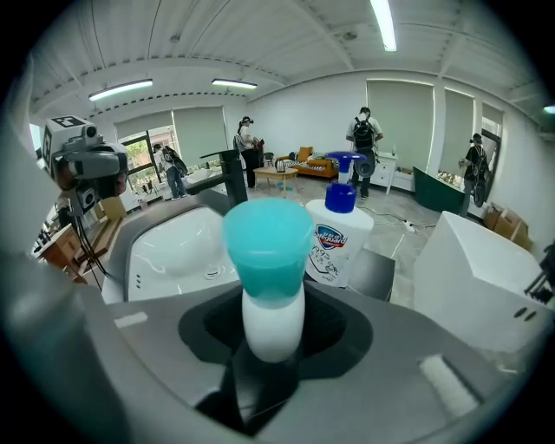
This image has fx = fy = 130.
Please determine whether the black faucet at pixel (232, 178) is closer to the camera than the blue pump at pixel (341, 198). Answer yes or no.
no
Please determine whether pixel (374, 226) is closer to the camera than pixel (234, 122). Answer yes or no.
yes
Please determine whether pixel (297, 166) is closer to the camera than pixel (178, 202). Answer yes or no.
no
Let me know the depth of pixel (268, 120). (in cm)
403 centimeters
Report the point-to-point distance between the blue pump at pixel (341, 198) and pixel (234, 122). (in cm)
568 centimeters
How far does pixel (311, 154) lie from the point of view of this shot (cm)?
359 centimeters
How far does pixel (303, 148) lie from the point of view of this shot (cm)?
359 centimeters
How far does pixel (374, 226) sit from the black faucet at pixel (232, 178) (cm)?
177 centimeters
